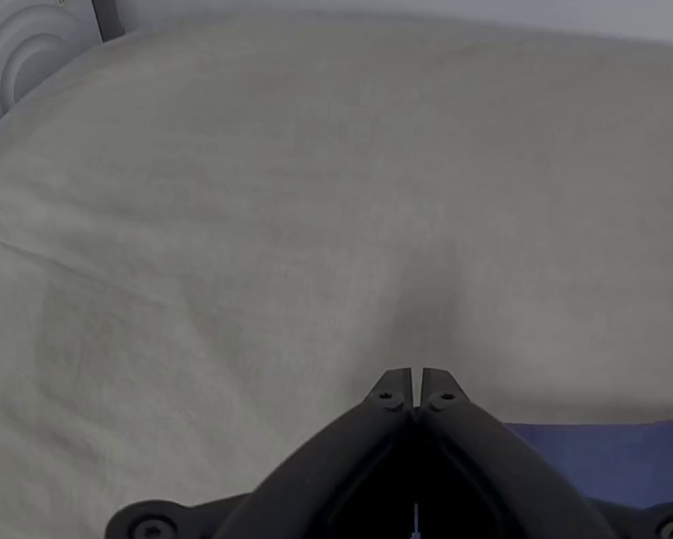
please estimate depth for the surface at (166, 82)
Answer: It's 21.3 inches away.
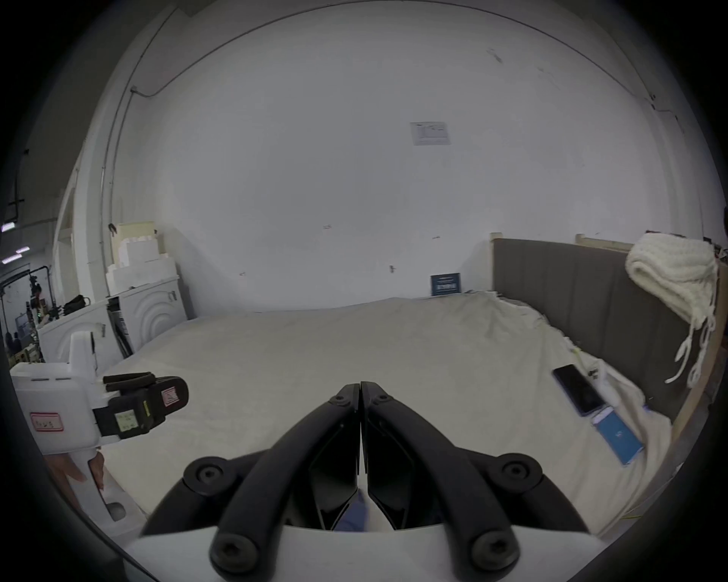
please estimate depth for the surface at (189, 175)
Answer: It's 45.5 inches away.
